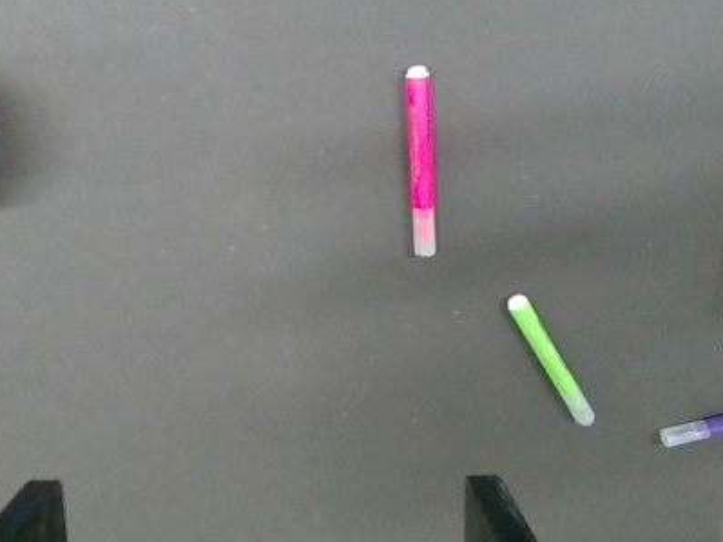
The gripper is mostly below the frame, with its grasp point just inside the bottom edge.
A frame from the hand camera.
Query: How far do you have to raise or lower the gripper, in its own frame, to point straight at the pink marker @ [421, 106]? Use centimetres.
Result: It's 13.8 centimetres up in the gripper's frame.
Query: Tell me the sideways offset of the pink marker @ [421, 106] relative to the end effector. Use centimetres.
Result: About 8.3 centimetres right, I think.
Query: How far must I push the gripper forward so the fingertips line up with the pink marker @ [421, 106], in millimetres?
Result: Looks like 320 millimetres.
